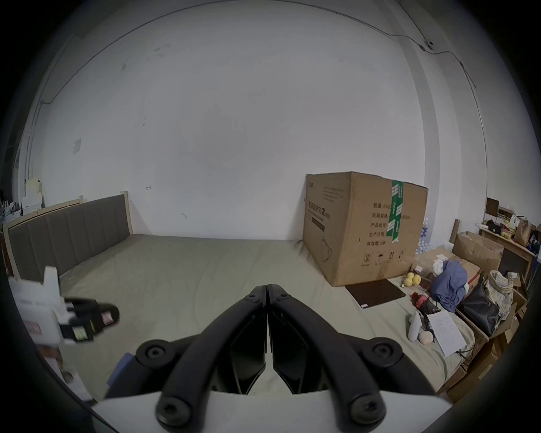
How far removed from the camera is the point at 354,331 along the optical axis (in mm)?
388

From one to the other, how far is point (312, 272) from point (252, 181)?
72.1 cm

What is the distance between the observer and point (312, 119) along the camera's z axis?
1028 millimetres

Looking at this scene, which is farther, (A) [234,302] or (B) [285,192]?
(B) [285,192]

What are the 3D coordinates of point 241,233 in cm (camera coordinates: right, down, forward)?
(-22.1, 12.3, 118.8)

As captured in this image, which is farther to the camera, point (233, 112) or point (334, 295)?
point (233, 112)

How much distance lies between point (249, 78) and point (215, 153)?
2.146 ft

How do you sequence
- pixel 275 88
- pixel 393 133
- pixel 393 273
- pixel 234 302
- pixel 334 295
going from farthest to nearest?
pixel 393 133 → pixel 275 88 → pixel 393 273 → pixel 334 295 → pixel 234 302

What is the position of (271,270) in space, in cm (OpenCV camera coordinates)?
(0.6, 26.7, 77.6)

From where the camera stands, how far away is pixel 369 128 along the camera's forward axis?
1059mm

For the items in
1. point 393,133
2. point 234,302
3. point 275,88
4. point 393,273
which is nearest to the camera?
point 234,302

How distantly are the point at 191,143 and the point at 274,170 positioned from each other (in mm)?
647

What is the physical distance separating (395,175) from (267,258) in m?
1.372

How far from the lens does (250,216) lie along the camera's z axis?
116.5 cm

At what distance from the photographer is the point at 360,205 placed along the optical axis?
0.561 meters

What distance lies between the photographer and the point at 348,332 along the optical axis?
1.268ft

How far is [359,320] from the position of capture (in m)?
0.427

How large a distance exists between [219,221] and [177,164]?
1.777 ft

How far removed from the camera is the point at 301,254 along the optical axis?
3.168ft

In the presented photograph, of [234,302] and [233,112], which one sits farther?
[233,112]

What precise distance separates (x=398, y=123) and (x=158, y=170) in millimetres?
2183

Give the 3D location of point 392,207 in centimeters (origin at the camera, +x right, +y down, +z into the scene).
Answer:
(53.1, -4.2, 56.8)

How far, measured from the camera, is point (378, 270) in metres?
0.639
